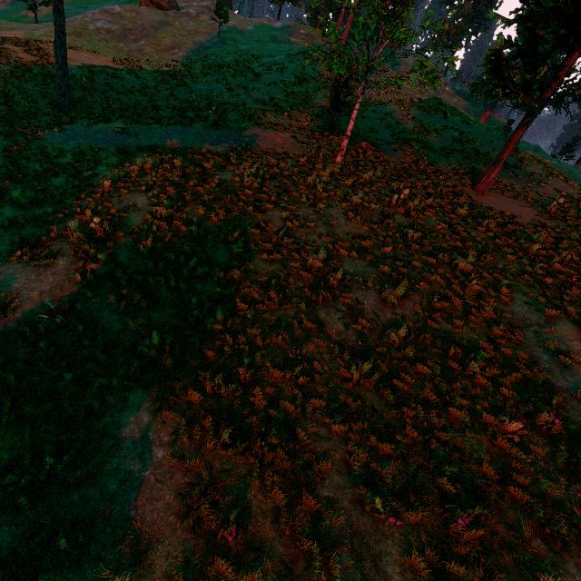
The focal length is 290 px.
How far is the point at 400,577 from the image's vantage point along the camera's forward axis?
3.92 m

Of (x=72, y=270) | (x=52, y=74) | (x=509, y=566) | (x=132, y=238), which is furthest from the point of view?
(x=52, y=74)

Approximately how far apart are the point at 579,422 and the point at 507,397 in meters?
1.38

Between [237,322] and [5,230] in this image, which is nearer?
[237,322]

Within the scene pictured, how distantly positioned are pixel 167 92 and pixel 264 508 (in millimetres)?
28212

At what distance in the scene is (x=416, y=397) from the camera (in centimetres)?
568

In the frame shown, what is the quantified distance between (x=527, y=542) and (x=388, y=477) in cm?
215

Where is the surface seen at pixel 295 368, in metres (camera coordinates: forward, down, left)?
(5.87, 1.57, -0.10)

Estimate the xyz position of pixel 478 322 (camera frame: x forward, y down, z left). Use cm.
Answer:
(744, 83, -483)

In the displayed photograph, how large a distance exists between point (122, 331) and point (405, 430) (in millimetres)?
6328

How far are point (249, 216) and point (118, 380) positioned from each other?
6069mm

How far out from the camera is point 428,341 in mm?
6738

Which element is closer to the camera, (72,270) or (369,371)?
(369,371)

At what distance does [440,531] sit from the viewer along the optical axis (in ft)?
13.9

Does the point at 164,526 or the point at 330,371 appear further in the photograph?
the point at 330,371

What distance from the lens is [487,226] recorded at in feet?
34.9

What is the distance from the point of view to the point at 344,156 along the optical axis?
15.4 metres

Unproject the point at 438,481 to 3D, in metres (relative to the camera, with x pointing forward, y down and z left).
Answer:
(4.60, 3.02, -2.35)

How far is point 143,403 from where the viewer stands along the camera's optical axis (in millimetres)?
5391

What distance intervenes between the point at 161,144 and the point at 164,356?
1357 cm

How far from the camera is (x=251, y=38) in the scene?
114 ft

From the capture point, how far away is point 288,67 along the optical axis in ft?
88.1

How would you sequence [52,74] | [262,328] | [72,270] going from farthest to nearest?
1. [52,74]
2. [72,270]
3. [262,328]
